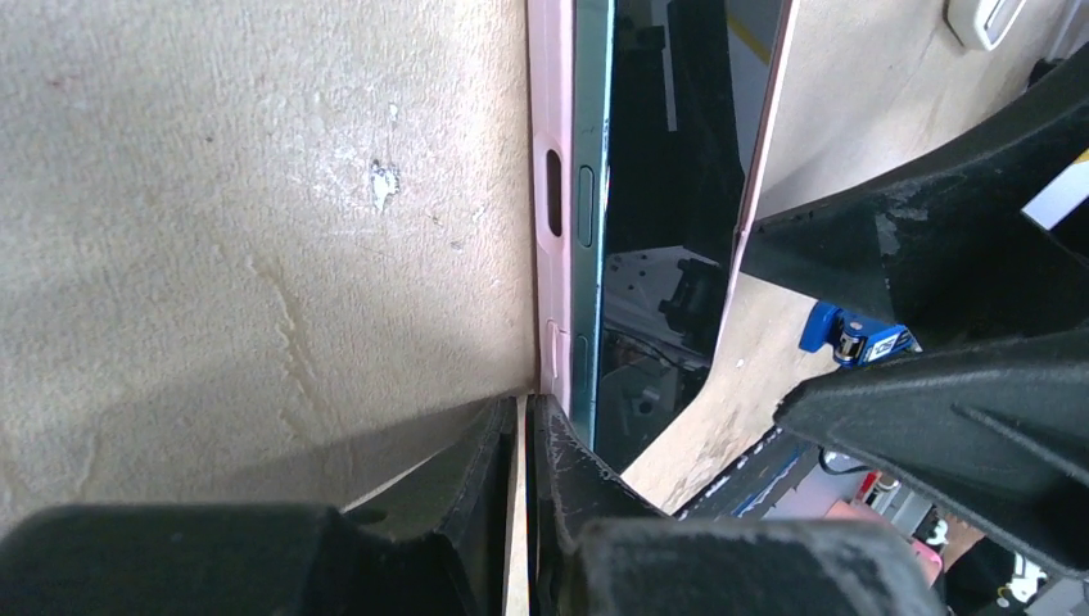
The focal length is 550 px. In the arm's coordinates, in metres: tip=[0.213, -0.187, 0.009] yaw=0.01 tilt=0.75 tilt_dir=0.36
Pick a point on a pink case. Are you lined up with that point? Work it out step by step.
Pink case: at (546, 32)
Where the gripper would land, going straight down: (511, 395)
Gap right in the picture: about 0.006 m
Gap up in the picture: about 0.090 m
Picture right, in the arm's axes = (cos(yaw), sin(yaw)) = (cos(0.01), sin(0.01)) = (1.000, 0.010)
Picture up, in the arm's axes = (-sin(yaw), cos(yaw)) = (-0.010, 1.000)
Move = gap right * picture right + gap up * picture up = 0.006 * (1.000, 0.010) + 0.090 * (-0.010, 1.000) = (0.005, 0.090) m
Target = tip + move = (0.213, -0.187) + (0.005, 0.090) = (0.218, -0.097) m
Length of the move = sqrt(0.005^2 + 0.090^2) = 0.090 m
Lined up (within 0.02 m)? 0.090 >= 0.02, so no
